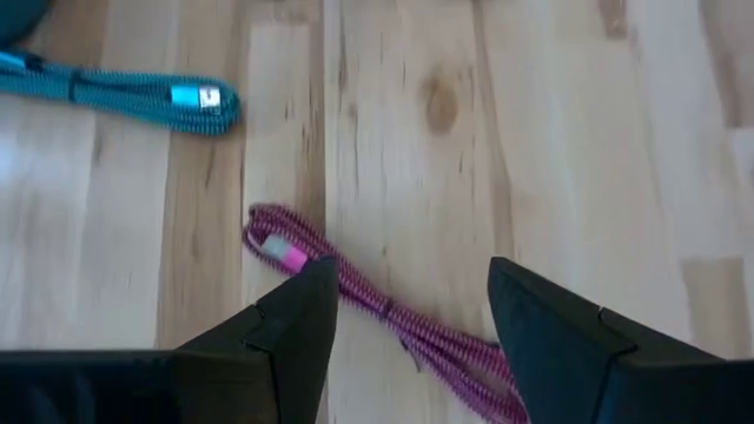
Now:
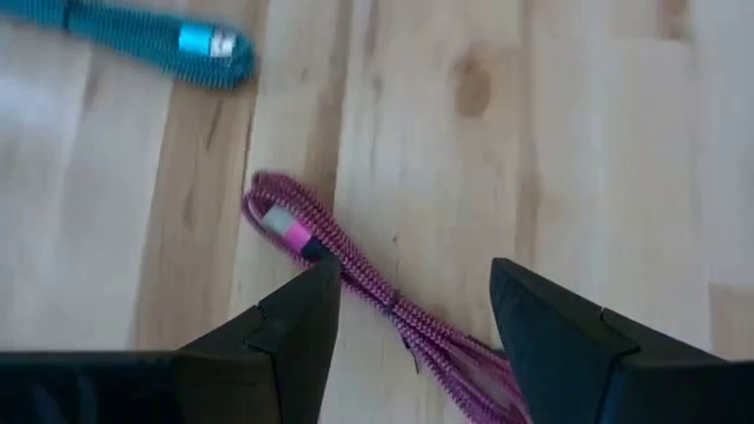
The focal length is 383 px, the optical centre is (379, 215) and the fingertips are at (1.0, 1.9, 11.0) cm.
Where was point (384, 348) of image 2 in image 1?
[383, 353]
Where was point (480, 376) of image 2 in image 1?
[476, 368]
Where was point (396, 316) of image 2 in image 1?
[391, 321]
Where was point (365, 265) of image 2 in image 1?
[359, 278]
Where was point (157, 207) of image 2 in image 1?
[167, 247]
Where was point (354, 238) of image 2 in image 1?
[346, 254]
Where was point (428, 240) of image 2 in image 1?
[414, 249]
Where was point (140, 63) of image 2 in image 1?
[140, 120]
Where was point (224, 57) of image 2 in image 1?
[213, 106]
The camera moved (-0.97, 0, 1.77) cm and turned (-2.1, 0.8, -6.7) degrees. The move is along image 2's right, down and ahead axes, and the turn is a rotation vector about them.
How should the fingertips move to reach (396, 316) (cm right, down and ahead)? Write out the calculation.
In image 1: (391, 321)
Lens distortion: small
Without the rotation = (391, 321) rotated by (2.1, -0.8, 6.7) degrees = (374, 306)
Shift in x = 374 − 396 = -22 px
Pixels from centre = 374 − 379 = -5 px
Depth = (focal length × move right − pixels from centre × move ahead) ÷ shift = (383 × (-0.97) − (-5) × 1.77) ÷ (-22) = (-371.51 − (-8.85)) ÷ (-22) = -362.66 ÷ (-22) = 16.5 cm
Right of the camera = (x − centre x) × depth ÷ focal length = (396 − 379) × 16.5 ÷ 383 = 0.7 cm
Down from the camera = (y − centre y) × depth ÷ focal length = (316 − 215) × 16.5 ÷ 383 = 4.4 cm
From the fingertips = (right, down, depth) − fingertips = (0.7, 4.4, 16.5) − (1.0, 1.9, 11.0) = (-0.3, 2.5, 5.5) cm
Between the fingers? no
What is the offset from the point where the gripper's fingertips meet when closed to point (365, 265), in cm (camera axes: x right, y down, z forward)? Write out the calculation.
In image 1: (359, 278)
Lens distortion: small
Without the rotation = (359, 278) rotated by (2.1, -0.8, 6.7) degrees = (347, 261)
Shift in x = 347 − 365 = -18 px
Pixels from centre = 347 − 379 = -32 px
Depth = (focal length × move right − pixels from centre × move ahead) ÷ shift = (383 × (-0.97) − (-32) × 1.77) ÷ (-18) = (-371.51 − (-56.64)) ÷ (-18) = -314.87 ÷ (-18) = 17.5 cm
Right of the camera = (x − centre x) × depth ÷ focal length = (365 − 379) × 17.5 ÷ 383 = -0.6 cm
Down from the camera = (y − centre y) × depth ÷ focal length = (265 − 215) × 17.5 ÷ 383 = 2.3 cm
From the fingertips = (right, down, depth) − fingertips = (-0.6, 2.3, 17.5) − (1.0, 1.9, 11.0) = (-1.6, 0.4, 6.5) cm
Between the fingers? no
